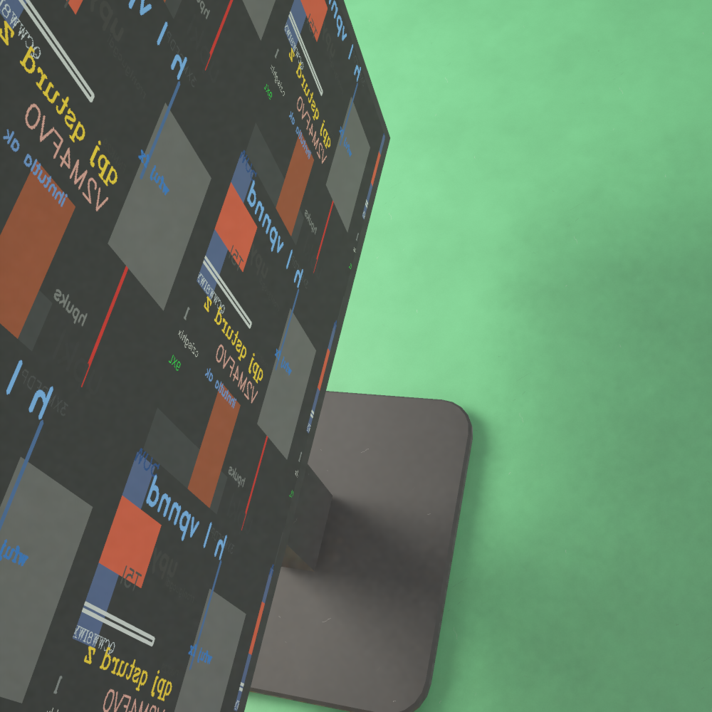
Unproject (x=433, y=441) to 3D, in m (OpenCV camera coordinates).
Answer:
(0.055, 0.061, 0.643)

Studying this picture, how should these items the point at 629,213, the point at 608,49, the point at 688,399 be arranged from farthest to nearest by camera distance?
the point at 608,49, the point at 629,213, the point at 688,399

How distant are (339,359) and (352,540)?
0.15 metres

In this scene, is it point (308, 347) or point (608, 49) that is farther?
point (608, 49)

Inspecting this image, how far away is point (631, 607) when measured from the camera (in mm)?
562

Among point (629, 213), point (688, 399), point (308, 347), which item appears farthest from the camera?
point (629, 213)

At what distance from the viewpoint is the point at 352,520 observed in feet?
2.06

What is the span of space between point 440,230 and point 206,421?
36.2cm

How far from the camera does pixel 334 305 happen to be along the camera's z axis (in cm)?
59.8

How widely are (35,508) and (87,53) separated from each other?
169 mm

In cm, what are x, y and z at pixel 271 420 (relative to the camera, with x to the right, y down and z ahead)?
(-4.8, 3.6, 51.4)

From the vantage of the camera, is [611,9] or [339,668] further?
[611,9]

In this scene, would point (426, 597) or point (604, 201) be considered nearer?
point (426, 597)

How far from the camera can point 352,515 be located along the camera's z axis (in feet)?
2.07

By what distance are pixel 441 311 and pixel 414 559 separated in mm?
200

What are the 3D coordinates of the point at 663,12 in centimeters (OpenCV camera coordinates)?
(27.0, -30.2, 80.0)

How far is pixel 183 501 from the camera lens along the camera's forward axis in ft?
1.40

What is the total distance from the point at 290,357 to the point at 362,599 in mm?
178

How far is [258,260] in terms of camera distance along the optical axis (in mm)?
487

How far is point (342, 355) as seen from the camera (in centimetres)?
71.2

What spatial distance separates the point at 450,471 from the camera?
0.63 m

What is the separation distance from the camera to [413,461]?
0.64 metres

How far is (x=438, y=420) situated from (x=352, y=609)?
145 mm
